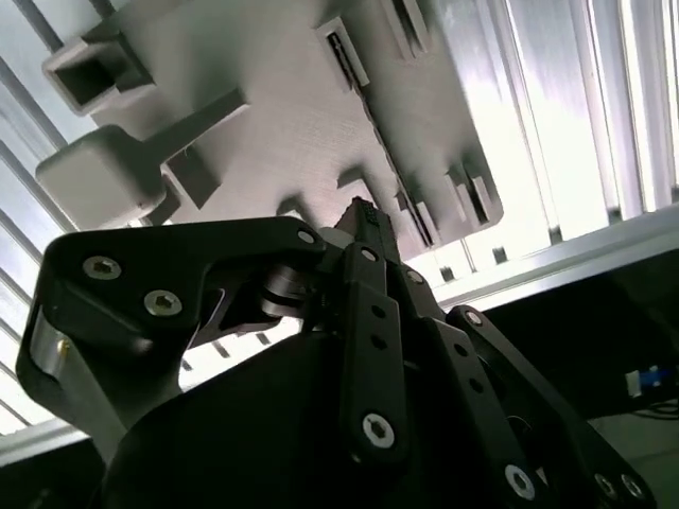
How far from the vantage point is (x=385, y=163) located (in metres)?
0.266

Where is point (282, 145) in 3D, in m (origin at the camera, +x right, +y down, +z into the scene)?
(-0.035, -0.066, 0.262)

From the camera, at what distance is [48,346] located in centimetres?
7.8

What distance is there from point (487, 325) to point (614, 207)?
22.0cm

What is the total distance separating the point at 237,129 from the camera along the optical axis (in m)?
0.258

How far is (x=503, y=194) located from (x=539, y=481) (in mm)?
236

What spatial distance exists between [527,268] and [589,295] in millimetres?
115

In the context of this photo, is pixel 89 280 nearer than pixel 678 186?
Yes

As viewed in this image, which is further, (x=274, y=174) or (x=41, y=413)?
(x=41, y=413)

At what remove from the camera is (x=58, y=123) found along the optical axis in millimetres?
267

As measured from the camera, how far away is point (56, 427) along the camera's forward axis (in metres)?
0.422

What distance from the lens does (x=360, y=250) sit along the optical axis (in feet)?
0.413

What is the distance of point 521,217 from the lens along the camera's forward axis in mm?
287

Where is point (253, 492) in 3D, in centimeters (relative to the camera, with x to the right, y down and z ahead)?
(-1.2, 3.3, 5.6)

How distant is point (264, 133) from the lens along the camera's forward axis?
0.259 metres

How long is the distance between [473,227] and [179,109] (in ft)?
0.637

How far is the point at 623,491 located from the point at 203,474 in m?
0.079

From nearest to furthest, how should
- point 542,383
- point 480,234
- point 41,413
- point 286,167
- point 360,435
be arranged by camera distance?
point 360,435 → point 542,383 → point 286,167 → point 480,234 → point 41,413

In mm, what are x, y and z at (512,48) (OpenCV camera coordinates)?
(99, -115, 236)

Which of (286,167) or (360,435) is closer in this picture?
(360,435)

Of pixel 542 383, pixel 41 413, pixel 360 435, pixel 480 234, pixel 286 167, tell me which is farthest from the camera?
pixel 41 413

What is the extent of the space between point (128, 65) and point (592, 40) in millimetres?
261

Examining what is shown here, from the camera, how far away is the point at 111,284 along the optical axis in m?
0.074
